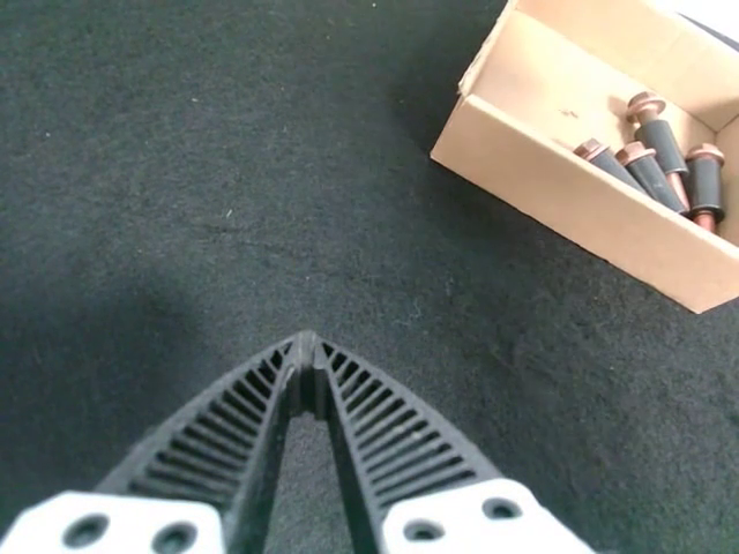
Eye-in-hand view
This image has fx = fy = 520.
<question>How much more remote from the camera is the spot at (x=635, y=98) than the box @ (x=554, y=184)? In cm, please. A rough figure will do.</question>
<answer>About 8 cm.</answer>
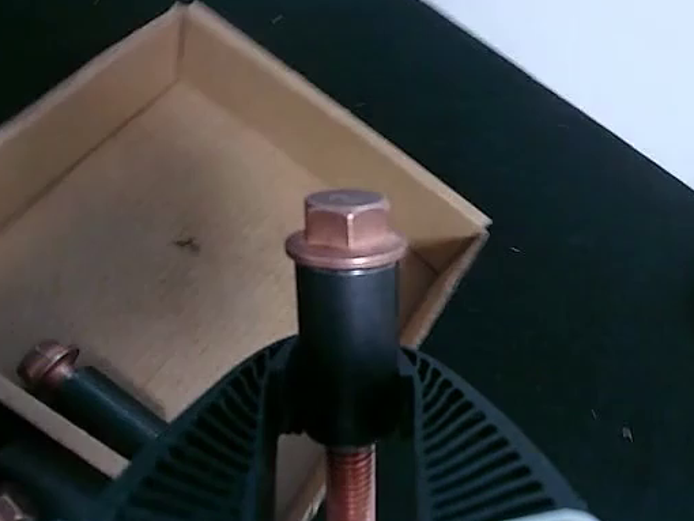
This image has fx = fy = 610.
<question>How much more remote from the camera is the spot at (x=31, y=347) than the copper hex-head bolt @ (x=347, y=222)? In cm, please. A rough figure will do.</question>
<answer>About 13 cm.</answer>
